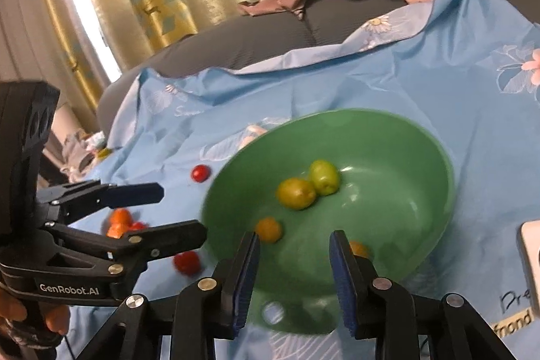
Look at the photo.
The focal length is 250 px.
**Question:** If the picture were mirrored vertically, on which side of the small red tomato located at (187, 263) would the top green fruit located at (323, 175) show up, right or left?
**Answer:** right

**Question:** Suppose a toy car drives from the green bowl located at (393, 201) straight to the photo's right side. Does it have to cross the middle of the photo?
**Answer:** no

